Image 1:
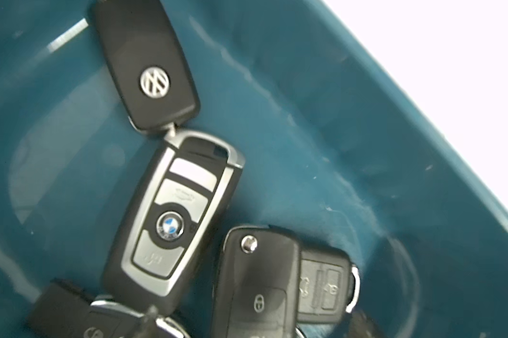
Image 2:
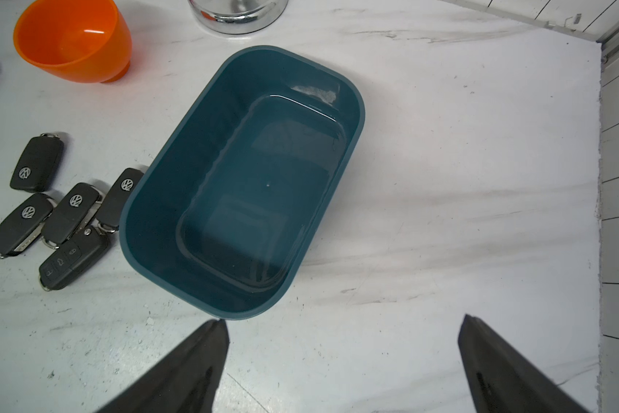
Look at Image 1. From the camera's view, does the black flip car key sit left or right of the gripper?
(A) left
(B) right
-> (A) left
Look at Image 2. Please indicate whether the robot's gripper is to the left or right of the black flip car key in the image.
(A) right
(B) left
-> (A) right
